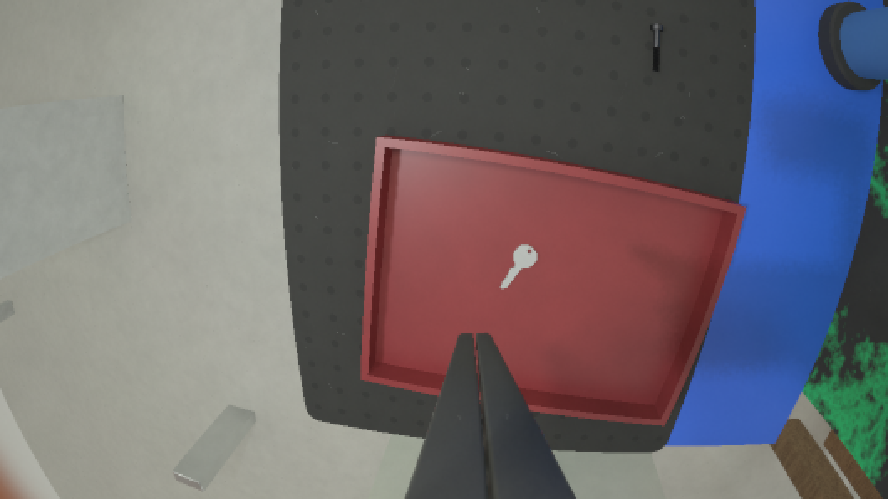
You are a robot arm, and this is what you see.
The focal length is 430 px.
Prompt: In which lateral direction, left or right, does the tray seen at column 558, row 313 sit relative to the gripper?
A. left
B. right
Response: B. right

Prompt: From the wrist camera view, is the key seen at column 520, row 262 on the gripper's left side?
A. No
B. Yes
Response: A. No

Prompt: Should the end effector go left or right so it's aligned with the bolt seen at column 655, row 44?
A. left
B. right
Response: B. right

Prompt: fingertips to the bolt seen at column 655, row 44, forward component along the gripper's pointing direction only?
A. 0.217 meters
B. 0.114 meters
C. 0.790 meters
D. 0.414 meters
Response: A. 0.217 meters

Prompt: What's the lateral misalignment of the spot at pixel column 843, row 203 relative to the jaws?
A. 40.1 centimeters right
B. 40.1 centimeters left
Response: A. 40.1 centimeters right

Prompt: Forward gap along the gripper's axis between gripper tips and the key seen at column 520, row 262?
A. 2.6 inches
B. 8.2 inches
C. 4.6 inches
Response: B. 8.2 inches

